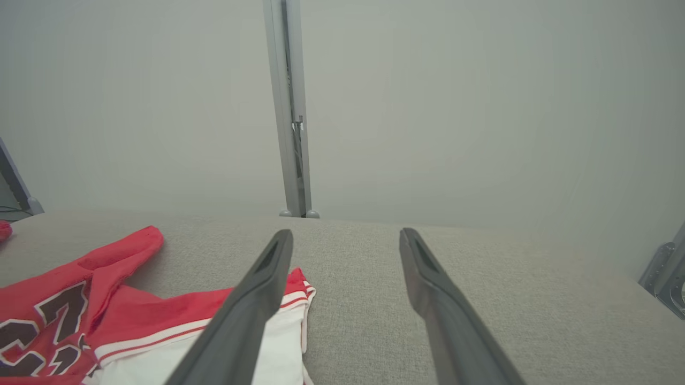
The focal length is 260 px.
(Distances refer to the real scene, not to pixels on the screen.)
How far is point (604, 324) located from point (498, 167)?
444mm

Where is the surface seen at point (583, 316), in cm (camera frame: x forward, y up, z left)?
(25.3, -10.3, -23.9)

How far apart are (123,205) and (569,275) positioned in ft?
3.63

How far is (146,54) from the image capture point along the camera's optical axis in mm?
612

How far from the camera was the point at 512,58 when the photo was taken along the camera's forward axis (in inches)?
20.39

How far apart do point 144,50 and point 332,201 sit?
0.58 m

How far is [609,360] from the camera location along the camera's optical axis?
0.689 ft

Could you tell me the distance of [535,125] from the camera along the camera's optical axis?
56.4 cm

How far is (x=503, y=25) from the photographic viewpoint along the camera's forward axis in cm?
49.7

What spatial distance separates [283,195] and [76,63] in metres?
0.63

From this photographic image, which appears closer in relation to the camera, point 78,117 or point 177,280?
point 177,280

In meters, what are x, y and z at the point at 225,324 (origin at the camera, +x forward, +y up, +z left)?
(0.064, -0.027, 0.029)

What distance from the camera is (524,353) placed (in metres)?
0.22

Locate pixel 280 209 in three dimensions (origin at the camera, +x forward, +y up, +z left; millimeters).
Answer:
(752, 13, 178)

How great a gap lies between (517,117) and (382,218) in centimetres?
38.5

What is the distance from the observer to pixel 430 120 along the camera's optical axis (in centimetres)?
59.6

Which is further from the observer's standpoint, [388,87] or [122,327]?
[388,87]

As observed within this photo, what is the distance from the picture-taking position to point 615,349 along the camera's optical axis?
0.22m

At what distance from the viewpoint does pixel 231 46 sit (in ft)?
1.91

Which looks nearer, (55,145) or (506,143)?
(506,143)

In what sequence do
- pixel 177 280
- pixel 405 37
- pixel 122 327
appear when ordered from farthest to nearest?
1. pixel 405 37
2. pixel 177 280
3. pixel 122 327

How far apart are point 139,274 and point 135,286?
24 millimetres

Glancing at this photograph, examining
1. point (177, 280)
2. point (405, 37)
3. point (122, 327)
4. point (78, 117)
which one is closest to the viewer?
point (122, 327)
